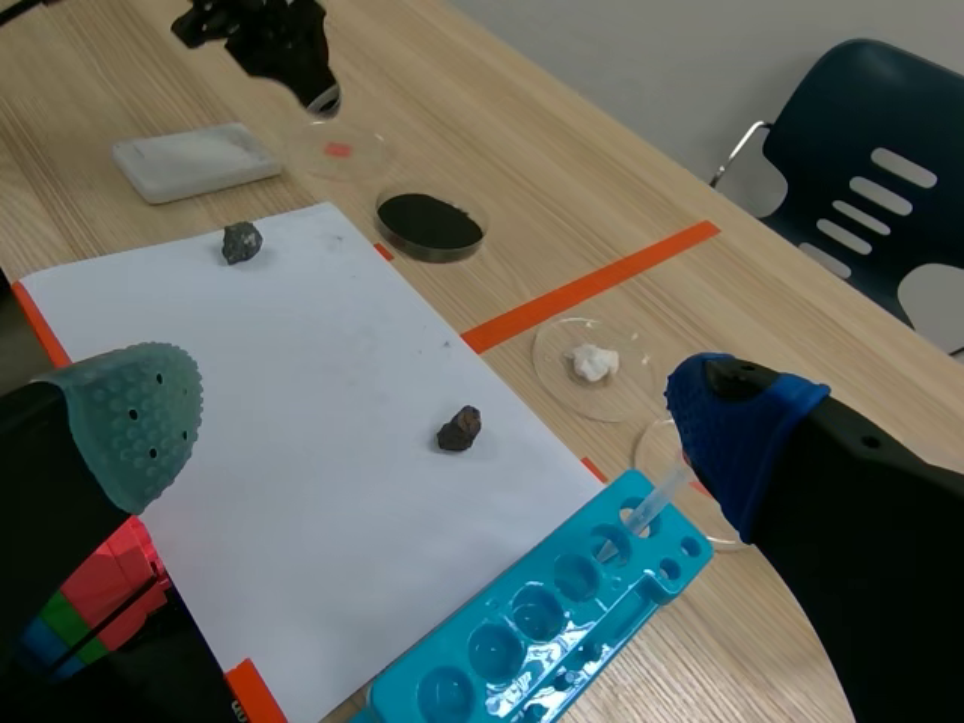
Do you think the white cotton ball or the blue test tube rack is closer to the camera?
the blue test tube rack
